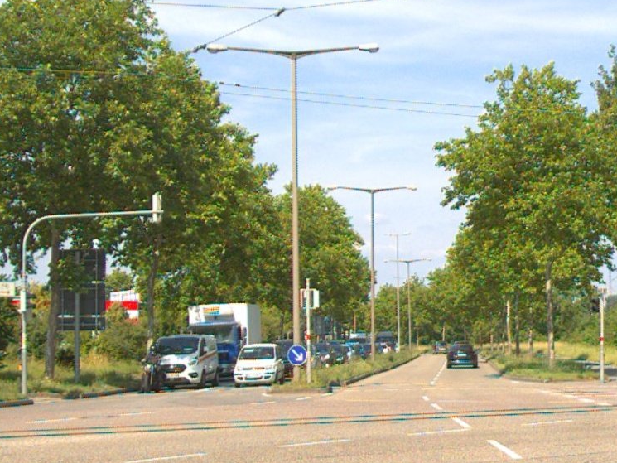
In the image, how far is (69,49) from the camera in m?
44.8

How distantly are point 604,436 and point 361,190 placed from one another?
60566mm

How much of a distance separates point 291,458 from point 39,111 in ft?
94.8

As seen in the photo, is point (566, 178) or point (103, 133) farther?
point (566, 178)

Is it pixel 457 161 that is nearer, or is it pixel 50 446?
pixel 50 446

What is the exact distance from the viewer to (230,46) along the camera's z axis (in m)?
42.7

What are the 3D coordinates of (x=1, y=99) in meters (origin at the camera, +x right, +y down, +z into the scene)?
(-9.63, -3.93, 44.32)

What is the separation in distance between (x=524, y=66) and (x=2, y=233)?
76.9 ft

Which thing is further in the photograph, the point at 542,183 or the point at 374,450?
the point at 542,183

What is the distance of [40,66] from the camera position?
46493 millimetres

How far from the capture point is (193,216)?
194 ft

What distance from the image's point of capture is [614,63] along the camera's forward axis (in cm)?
6793

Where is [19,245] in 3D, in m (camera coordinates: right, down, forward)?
(-10.47, 0.54, 50.73)

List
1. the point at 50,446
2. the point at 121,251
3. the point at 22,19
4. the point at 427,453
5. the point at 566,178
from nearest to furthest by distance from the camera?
the point at 427,453, the point at 50,446, the point at 22,19, the point at 566,178, the point at 121,251

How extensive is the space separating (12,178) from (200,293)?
2574 cm

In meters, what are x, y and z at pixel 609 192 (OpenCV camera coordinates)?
(12.61, -1.60, 55.50)

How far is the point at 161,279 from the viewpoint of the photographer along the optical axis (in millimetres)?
77354

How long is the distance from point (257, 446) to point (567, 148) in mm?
40717

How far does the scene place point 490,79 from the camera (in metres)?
58.6

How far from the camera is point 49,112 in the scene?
145 feet

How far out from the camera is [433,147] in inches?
2268

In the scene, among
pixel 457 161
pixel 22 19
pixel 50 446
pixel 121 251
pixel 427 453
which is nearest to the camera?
pixel 427 453

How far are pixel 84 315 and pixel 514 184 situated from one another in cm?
2056
